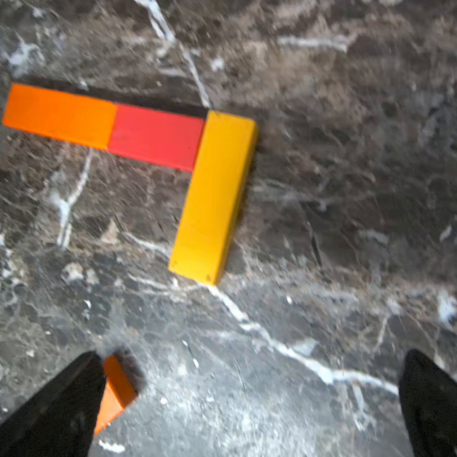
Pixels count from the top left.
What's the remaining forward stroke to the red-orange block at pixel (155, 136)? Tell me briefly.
0.119 metres from the fingertips.
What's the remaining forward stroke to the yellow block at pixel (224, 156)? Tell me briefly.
0.104 metres from the fingertips.
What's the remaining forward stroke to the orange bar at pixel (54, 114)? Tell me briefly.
0.142 metres from the fingertips.
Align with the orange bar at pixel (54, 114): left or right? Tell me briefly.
My answer: left.
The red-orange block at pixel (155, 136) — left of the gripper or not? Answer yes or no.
Yes.
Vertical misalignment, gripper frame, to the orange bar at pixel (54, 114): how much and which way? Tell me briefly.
Jog 0.039 metres up.
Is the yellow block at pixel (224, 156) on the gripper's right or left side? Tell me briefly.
The yellow block at pixel (224, 156)? left.
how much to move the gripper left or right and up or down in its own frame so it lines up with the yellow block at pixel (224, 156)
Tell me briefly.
Shift 0.014 metres left and 0.025 metres up.
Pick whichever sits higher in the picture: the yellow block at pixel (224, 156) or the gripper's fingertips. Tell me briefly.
In the picture, the yellow block at pixel (224, 156) appears higher than the gripper's fingertips.
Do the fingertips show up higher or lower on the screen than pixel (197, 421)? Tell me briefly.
In the image, the fingertips appear higher than pixel (197, 421).
